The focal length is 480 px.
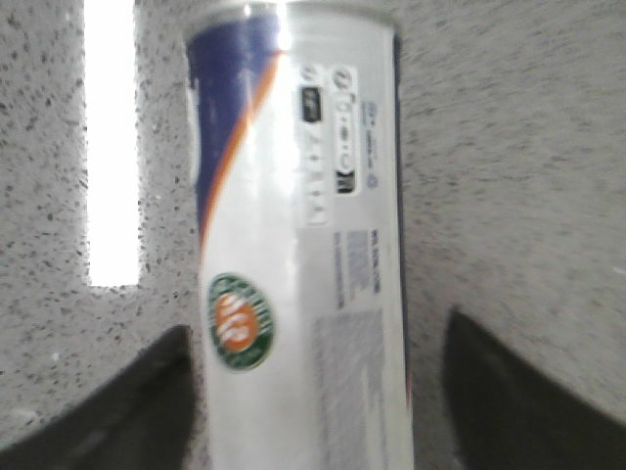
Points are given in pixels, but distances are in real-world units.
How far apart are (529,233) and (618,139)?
0.221ft

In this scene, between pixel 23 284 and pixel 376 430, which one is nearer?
pixel 376 430

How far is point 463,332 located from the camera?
10.3 cm

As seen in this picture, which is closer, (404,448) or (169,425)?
(169,425)

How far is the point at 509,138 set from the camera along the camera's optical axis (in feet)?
0.76

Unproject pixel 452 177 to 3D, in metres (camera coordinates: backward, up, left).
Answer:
(-0.226, 0.021, -0.067)

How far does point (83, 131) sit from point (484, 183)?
178 mm

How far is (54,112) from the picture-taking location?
0.631 ft

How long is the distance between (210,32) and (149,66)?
0.370 feet

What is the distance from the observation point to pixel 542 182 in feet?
0.77

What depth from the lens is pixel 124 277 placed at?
0.654 ft

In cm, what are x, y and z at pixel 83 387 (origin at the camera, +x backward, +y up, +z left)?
(-19.8, -6.7, 9.2)

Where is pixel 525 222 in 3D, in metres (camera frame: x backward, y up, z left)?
(-0.234, 0.000, -0.104)

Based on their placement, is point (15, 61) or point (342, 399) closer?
point (342, 399)

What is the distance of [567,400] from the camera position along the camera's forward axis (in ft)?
0.25

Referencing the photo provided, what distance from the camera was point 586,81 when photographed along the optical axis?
0.780 ft

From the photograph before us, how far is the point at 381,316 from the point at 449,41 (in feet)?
0.53

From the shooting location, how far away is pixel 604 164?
0.792 ft

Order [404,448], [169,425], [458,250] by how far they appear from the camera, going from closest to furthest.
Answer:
[169,425] → [404,448] → [458,250]

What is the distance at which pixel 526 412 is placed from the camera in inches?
2.91

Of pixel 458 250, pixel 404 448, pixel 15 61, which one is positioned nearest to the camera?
pixel 404 448

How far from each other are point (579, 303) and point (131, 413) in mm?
231

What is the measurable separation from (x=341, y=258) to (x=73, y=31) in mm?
159
